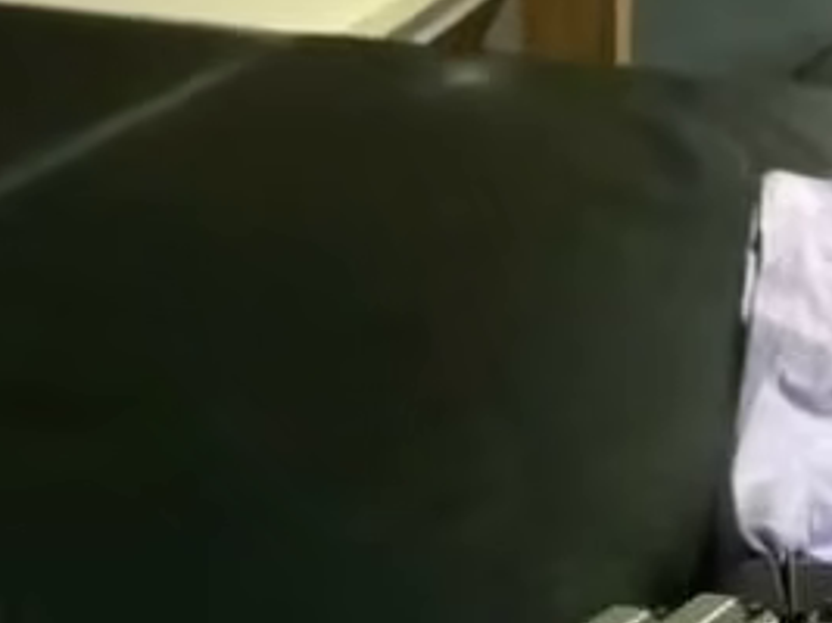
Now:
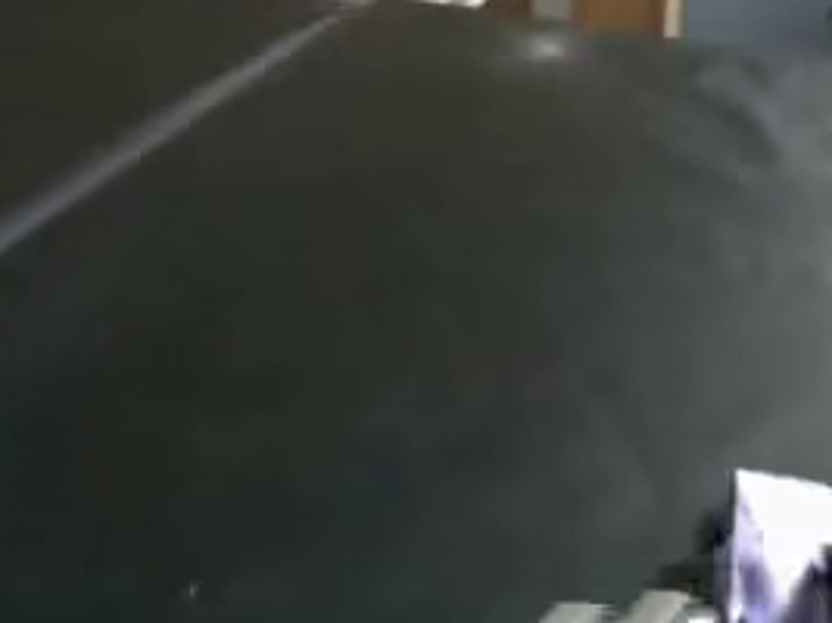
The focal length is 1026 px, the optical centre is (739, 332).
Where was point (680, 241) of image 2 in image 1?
[593, 250]
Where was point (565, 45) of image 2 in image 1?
[489, 71]
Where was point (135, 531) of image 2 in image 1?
out of view
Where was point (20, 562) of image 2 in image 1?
out of view
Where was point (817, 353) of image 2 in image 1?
[731, 352]
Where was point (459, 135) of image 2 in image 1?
[370, 158]
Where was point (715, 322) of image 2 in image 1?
[623, 325]
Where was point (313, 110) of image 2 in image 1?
[218, 139]
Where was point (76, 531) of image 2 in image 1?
out of view
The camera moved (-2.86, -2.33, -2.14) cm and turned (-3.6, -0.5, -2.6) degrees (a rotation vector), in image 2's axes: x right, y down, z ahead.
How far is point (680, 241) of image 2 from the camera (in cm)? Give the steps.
Same point in image 1: (593, 250)
Lens distortion: small
Without the rotation = (593, 250) rotated by (3.6, 0.5, 2.6) degrees = (606, 178)
Parallax in x = 606 - 680 = -74 px
Pixels from centre = 606 - 739 = -133 px
Depth = (focal length * move right - pixels from centre * move ahead) / parallax = (1026 * (-2.86) - (-133) * (-2.14)) / (-74) = (-2934.36 - 284.62) / (-74) = -3218.98 / (-74) = 43.5 cm
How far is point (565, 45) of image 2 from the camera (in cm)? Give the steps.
Same point in image 1: (489, 71)
Lens distortion: small
Without the rotation = (489, 71) rotated by (3.6, 0.5, 2.6) degrees = (508, -9)
Parallax in x = 508 - 565 = -57 px
Pixels from centre = 508 - 739 = -231 px
Depth = (focal length * move right - pixels from centre * move ahead) / parallax = (1026 * (-2.86) - (-231) * (-2.14)) / (-57) = (-2934.36 - 494.34) / (-57) = -3428.7 / (-57) = 60.2 cm
